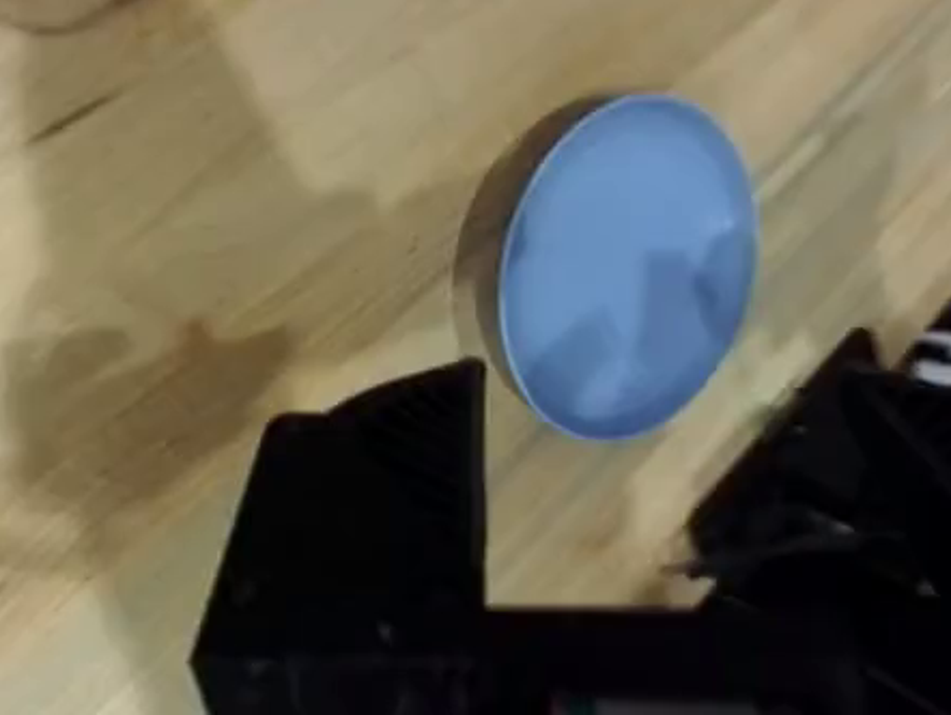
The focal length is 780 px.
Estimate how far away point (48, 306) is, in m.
0.27
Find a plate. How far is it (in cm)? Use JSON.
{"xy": [633, 263], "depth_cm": 42.6}
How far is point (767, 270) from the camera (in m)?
0.50
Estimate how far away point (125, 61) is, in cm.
26.9
